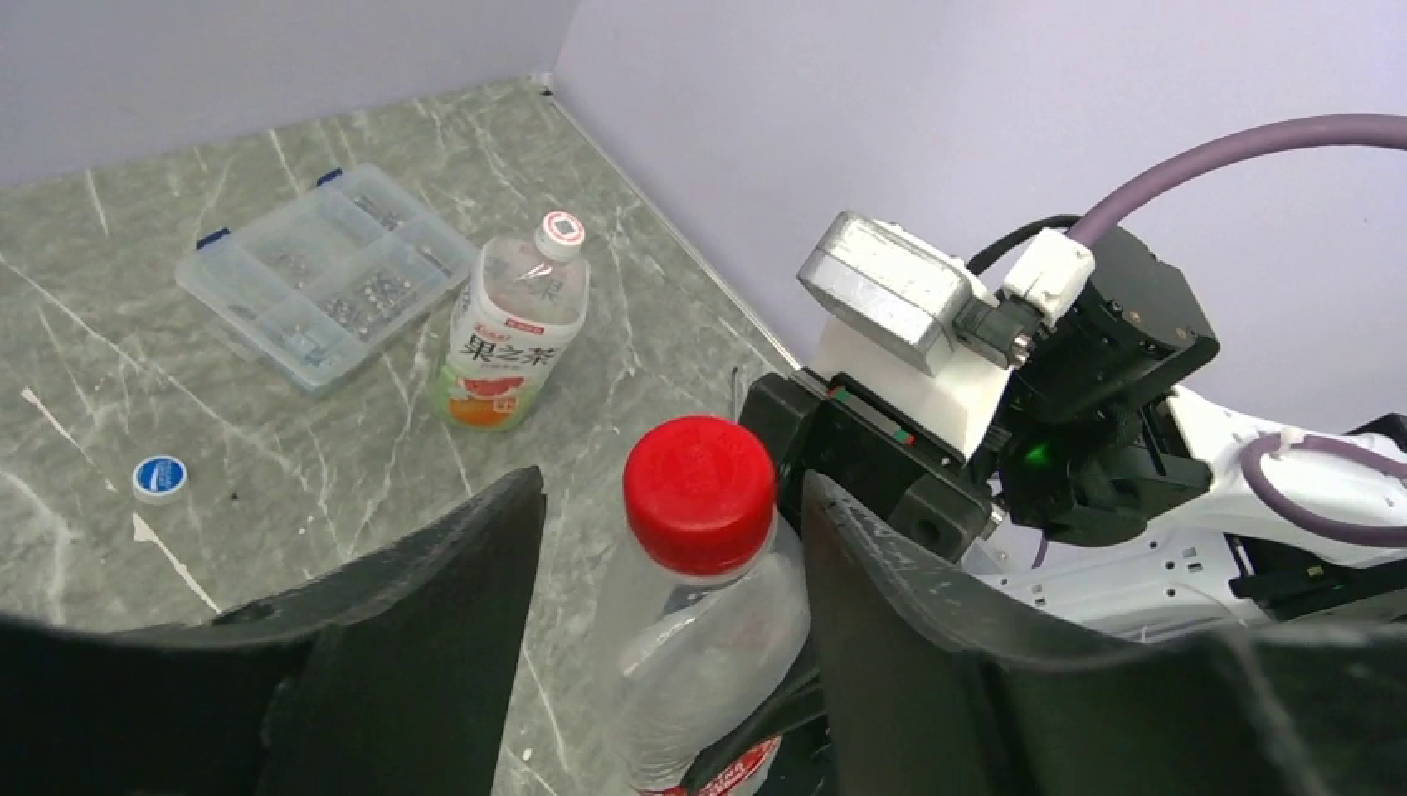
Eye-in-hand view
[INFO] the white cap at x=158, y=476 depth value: 0.47 metres
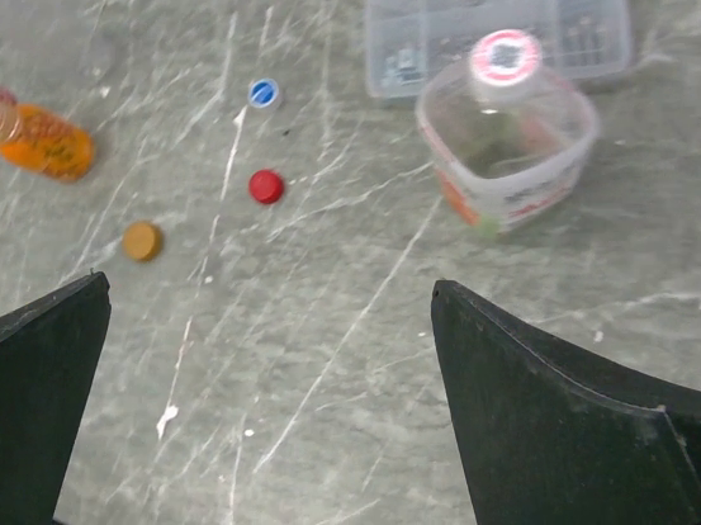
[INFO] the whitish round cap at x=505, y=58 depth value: 0.25 metres
